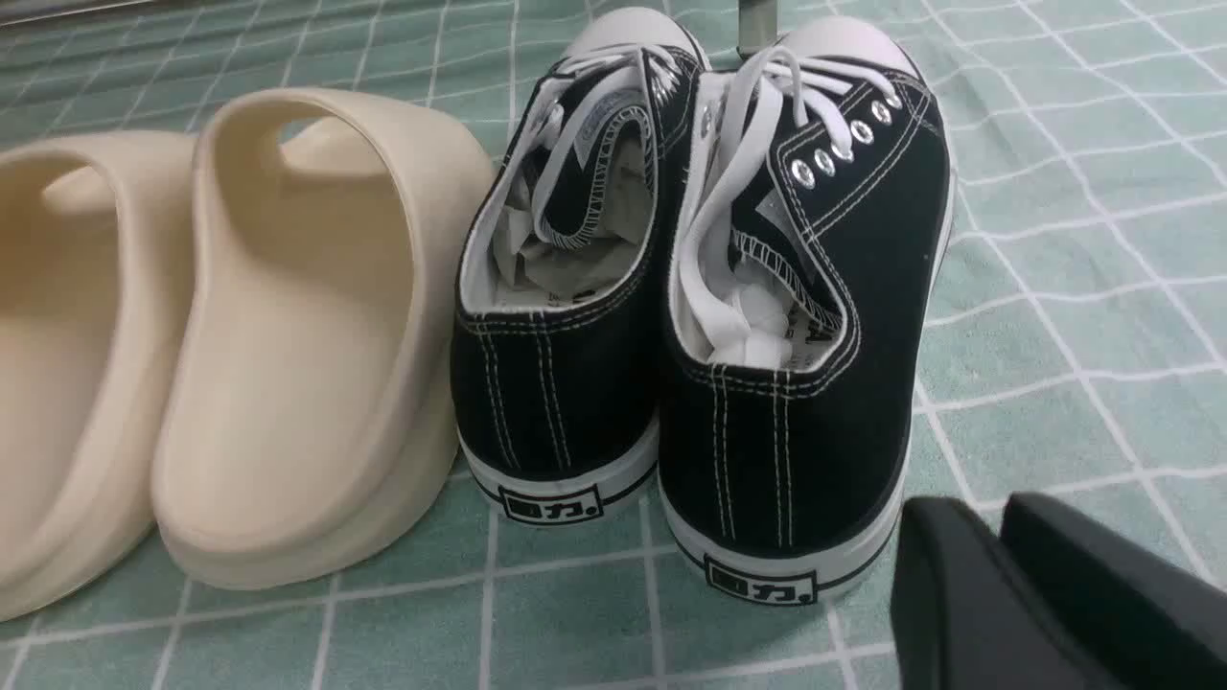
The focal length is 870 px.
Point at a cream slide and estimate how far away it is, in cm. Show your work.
Location: (82, 197)
Edges: (96, 135), (96, 576)
Apparent span = 576 - 135 = 441 px
True span ≈ 16.0 cm
Depth = focal length × true span / apparent span = 870 × 16.0 / 441 = 31.6 cm
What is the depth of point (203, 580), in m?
0.27
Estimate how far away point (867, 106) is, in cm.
22.5
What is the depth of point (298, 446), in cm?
28.9
